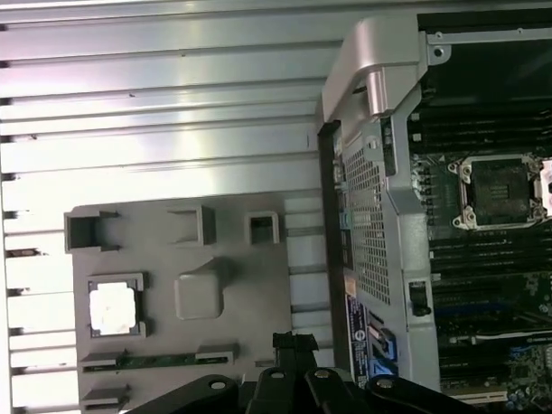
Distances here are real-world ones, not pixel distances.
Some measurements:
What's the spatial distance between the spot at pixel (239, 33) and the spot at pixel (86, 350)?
36.3cm
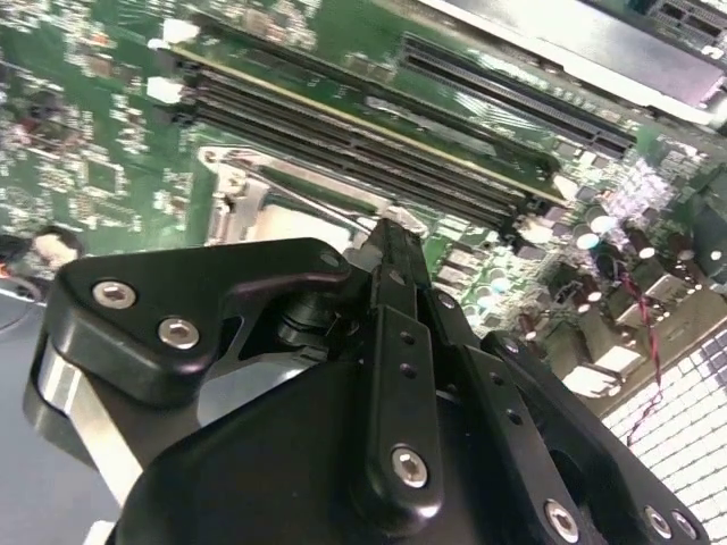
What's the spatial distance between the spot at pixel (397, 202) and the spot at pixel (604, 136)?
8.2cm
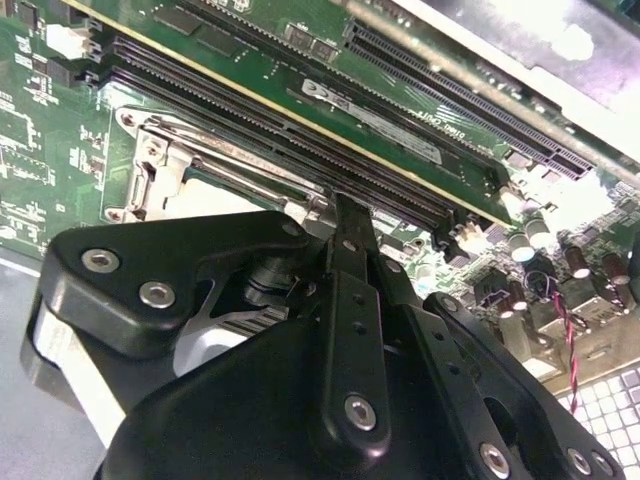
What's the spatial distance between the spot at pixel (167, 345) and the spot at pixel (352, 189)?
10.2cm
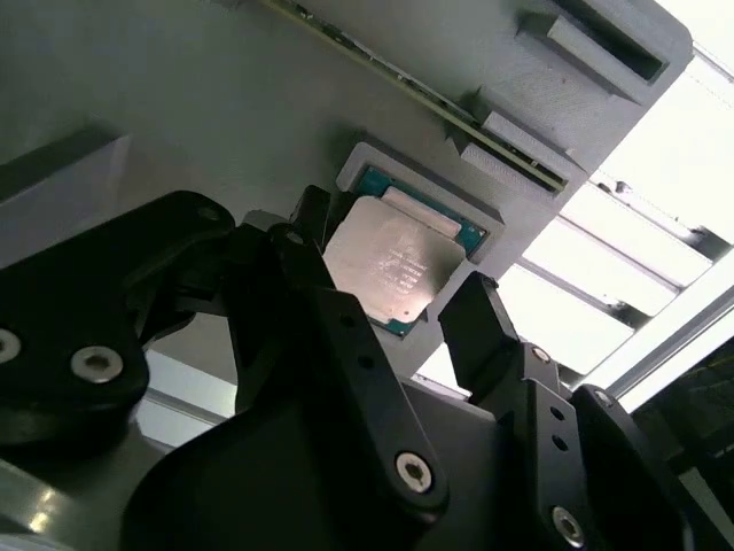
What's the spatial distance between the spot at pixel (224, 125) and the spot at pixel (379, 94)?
5.2cm
